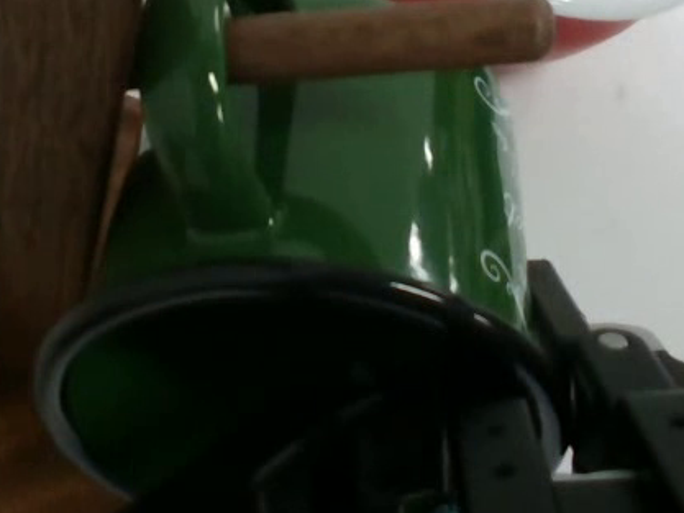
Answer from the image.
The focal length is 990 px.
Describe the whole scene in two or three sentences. A glossy green mug with a dark rim and white swirl decorations is tipped so its opening faces the camera, with a wooden peg at its handle. Dark wood runs along the left side, and black gripper parts are at the lower right. A red and white object shows at the top right against a pale background.
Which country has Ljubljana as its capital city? Slovenia
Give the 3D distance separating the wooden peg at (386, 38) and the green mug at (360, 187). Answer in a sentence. The vector from the wooden peg at (386, 38) to the green mug at (360, 187) has a length of 2.3 centimeters.
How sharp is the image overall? Somewhat soft and blurry
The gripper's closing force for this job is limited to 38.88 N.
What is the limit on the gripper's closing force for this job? The closing force is limited to 38.88 N.
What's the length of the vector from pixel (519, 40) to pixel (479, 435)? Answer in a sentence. distance from pixel (519, 40) to pixel (479, 435) is roughly 5.5 centimeters
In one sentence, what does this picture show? It shows a close-up of a green mug by a wooden peg, with a black gripper at its rim.
